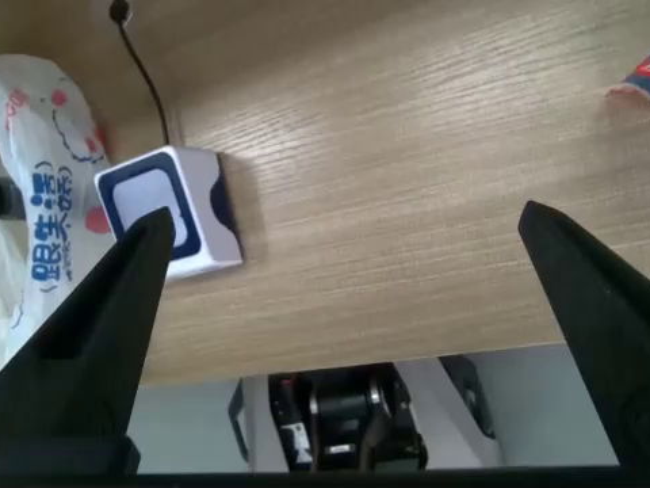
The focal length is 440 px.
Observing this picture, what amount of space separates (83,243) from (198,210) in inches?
5.04

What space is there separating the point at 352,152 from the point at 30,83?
0.316 meters

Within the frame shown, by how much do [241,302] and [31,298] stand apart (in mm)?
180

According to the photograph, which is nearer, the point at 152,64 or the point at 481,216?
the point at 481,216

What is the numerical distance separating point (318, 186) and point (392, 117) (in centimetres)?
8.4

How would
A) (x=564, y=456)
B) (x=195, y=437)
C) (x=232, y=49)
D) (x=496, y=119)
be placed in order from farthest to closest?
(x=195, y=437), (x=564, y=456), (x=232, y=49), (x=496, y=119)

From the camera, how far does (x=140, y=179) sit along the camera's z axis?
36.6cm

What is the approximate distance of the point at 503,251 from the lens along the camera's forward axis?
13.42 inches

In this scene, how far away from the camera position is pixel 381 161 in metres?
0.364

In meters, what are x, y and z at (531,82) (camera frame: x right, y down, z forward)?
(0.152, -0.120, 0.325)

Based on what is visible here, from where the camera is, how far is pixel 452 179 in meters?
0.348

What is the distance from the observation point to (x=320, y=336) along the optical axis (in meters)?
0.393

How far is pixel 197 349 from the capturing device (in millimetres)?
433

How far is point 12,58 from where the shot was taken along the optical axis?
1.391ft

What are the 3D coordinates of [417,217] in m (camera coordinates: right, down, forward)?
(0.075, -0.022, 0.358)

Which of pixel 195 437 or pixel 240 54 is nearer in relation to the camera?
pixel 240 54

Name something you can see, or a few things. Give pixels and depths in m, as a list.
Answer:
- counter (420, 163): 0.354 m

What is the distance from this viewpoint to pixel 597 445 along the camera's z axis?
1.030 meters
